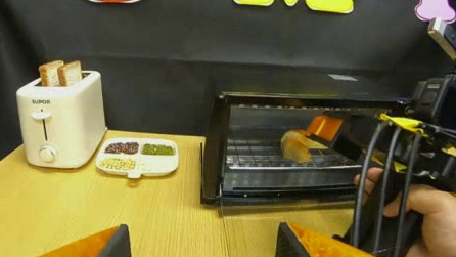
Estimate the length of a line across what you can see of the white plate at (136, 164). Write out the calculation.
Actual size ≈ 14.8 cm
Edges: (96, 156), (178, 160)
Apparent size = √((178 − 96)² + (160 − 156)²) = 82 px
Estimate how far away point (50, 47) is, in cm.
73.8
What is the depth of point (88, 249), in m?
0.115
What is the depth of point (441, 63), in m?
0.816
